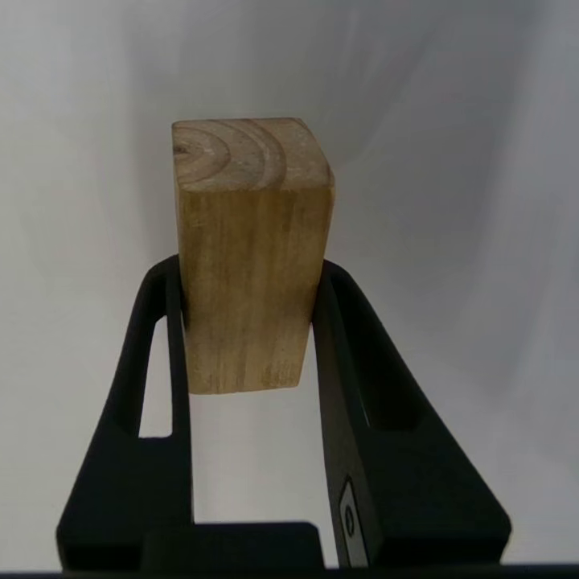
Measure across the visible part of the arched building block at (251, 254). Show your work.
Real size ≈ 2.9 cm
Opposite edges: (179, 258), (325, 250)
Size in the image = √((325 − 179)² + (258 − 250)²) = 146 px
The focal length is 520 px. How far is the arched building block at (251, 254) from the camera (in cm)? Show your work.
Depth = focal length × real size / size in the image = 520 × 2.9 / 146 = 10.3 cm
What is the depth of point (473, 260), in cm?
14.2
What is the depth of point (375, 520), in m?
0.065
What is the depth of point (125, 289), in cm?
16.0
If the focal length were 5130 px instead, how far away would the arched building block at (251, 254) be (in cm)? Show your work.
Depth = focal length × real size / size in the image = 5130 × 2.9 / 146 = 101.9 cm
